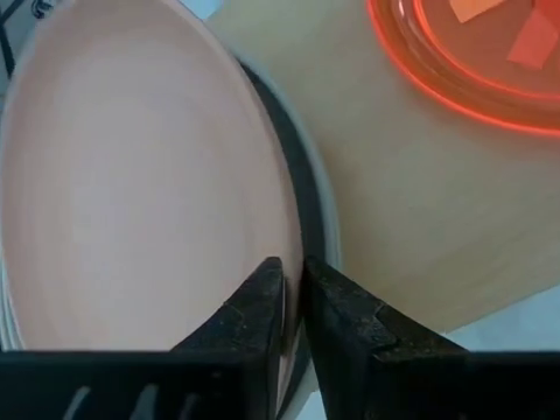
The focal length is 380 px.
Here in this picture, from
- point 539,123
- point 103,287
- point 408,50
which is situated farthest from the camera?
point 103,287

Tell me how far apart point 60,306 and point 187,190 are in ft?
0.315

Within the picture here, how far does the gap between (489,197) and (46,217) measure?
8.18 inches

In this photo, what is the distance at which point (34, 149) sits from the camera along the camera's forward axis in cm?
18.8

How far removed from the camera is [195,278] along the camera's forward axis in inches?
6.08

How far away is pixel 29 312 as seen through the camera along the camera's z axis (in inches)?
7.22

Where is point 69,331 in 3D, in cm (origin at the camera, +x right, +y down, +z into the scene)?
(-10.5, 6.1, 18.1)

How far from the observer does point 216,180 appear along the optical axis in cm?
14.9

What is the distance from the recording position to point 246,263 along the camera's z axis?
0.453ft

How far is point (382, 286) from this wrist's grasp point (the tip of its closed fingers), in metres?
0.058

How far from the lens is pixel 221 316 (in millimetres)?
69

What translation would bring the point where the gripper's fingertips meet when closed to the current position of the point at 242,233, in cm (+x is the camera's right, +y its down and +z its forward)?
(-1.9, -1.1, 3.0)

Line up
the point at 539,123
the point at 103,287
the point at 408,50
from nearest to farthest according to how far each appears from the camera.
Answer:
1. the point at 539,123
2. the point at 408,50
3. the point at 103,287

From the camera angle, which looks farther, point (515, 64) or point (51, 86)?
point (51, 86)

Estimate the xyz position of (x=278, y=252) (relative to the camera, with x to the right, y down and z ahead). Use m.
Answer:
(-0.001, 0.014, 0.123)

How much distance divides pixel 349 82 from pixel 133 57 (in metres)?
0.095

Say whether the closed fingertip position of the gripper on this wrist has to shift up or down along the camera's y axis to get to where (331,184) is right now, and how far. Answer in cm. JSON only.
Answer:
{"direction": "up", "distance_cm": 3.1}

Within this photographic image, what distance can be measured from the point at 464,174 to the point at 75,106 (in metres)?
0.177

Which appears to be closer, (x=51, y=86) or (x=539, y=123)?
(x=539, y=123)

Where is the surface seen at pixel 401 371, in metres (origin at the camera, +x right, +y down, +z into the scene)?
(0.016, 0.021, 0.049)

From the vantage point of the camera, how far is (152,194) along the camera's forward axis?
169 mm

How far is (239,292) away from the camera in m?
0.081

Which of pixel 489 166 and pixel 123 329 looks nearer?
pixel 489 166

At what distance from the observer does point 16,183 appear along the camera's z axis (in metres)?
0.190

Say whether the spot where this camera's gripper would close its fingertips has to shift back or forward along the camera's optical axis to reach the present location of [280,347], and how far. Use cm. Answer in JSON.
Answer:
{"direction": "back", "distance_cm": 2.4}

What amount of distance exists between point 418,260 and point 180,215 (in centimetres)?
9.9

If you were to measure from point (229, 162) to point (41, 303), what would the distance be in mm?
129
